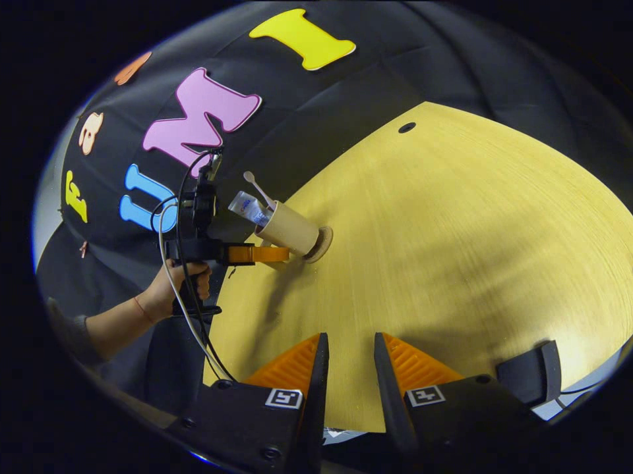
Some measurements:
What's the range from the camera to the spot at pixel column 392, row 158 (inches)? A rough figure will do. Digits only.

16

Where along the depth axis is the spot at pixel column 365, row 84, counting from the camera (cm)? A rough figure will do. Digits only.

45

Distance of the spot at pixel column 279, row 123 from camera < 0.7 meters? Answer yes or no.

Yes.

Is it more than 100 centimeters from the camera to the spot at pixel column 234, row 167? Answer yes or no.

No.

